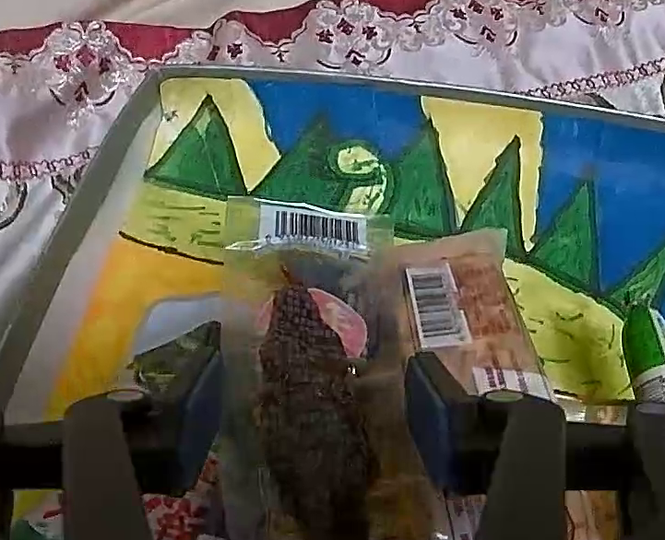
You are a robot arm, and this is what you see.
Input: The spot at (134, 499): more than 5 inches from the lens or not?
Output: no
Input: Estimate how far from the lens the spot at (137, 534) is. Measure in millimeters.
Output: 67 millimeters
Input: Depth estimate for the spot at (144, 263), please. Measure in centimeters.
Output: 26.0 centimeters
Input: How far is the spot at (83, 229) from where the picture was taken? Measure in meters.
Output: 0.245 meters
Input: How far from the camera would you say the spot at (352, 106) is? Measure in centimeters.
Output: 29.0 centimeters
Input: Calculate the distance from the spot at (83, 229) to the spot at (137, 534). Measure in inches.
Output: 7.8 inches
